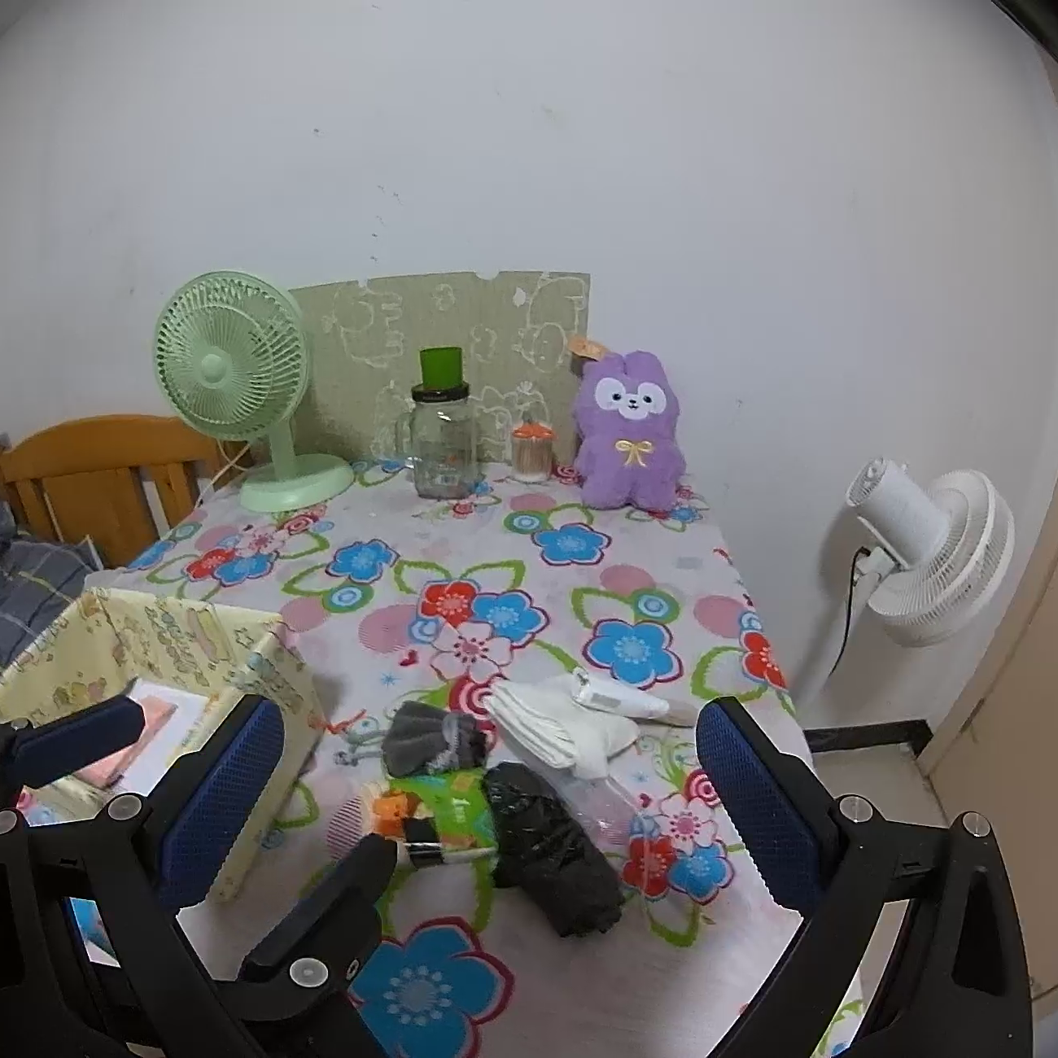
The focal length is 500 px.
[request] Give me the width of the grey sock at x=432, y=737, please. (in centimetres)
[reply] Close to 6.1 cm.
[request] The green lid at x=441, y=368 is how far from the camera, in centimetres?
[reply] 56.0 cm.
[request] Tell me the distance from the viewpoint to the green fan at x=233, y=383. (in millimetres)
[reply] 494 mm from the camera.
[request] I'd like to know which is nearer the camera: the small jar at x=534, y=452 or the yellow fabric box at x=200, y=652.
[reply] The yellow fabric box is the nearer one.
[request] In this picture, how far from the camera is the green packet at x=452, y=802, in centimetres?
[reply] That's 24.9 cm.
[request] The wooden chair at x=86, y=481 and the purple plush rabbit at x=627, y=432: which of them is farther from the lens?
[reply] I'd go with the wooden chair.
